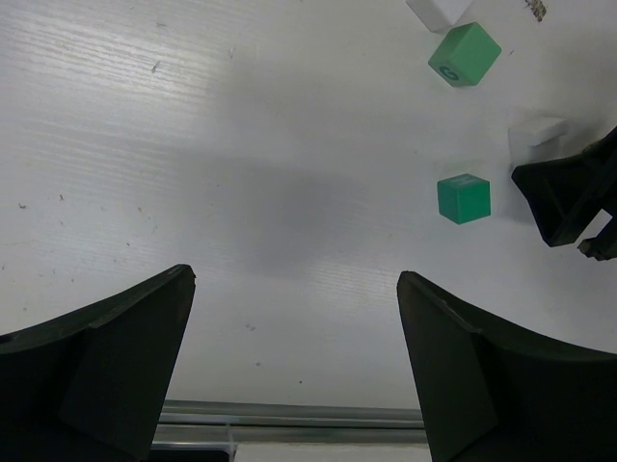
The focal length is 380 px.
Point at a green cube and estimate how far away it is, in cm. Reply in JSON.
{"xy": [468, 52], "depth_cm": 25.2}
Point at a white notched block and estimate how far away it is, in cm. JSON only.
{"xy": [534, 140], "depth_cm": 31.6}
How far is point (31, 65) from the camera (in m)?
0.230
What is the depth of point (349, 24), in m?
0.259
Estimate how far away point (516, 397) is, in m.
0.065
